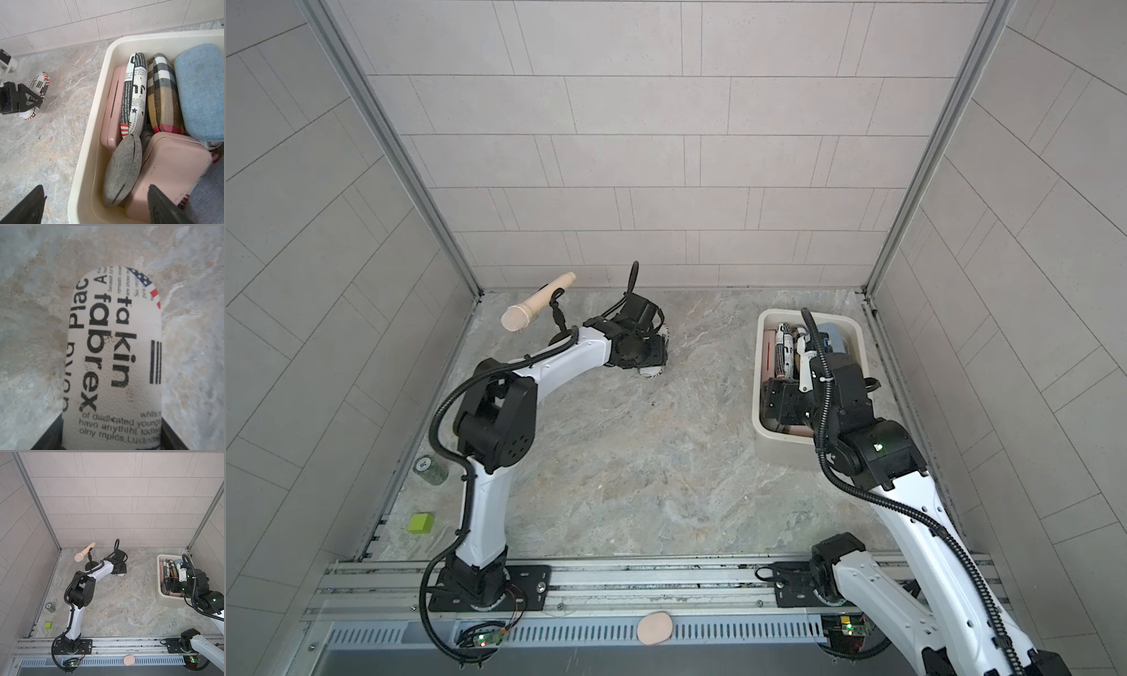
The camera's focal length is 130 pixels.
(1) Could you estimate how far the cream tub at [91, 120] is from the camera?
(A) 8.2 inches (B) 14.9 inches (C) 4.5 inches
Solution: (A) 8.2 inches
